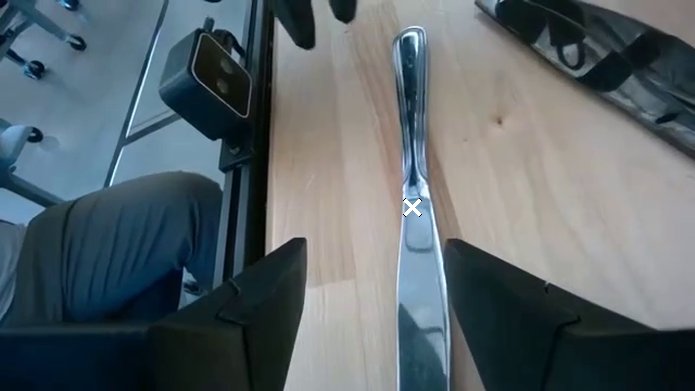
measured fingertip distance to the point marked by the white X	5 centimetres
